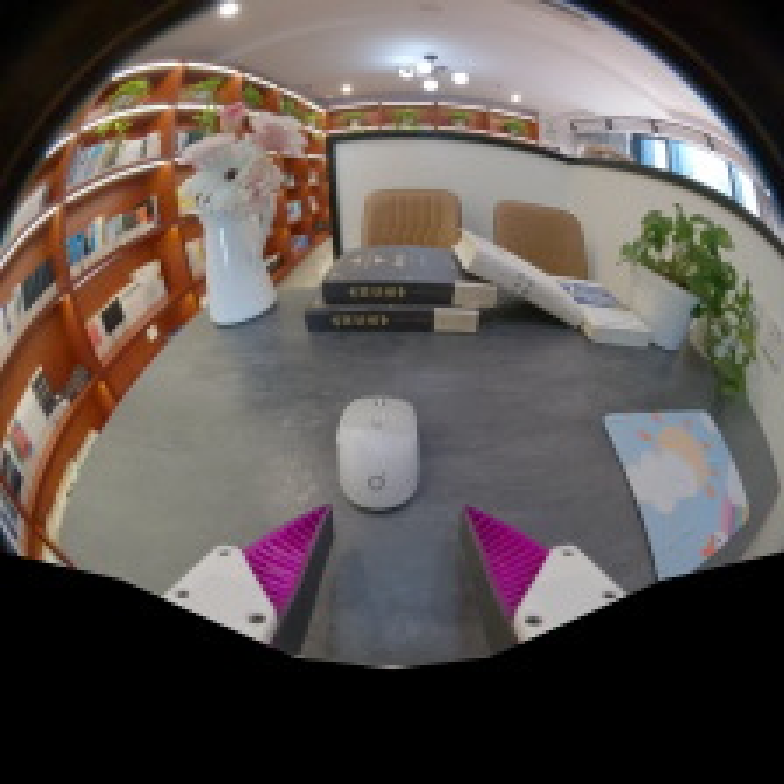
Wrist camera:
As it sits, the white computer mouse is 3.9cm tall.
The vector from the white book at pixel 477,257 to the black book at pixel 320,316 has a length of 22.5cm.
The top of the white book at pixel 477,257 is 10.9cm above the table.
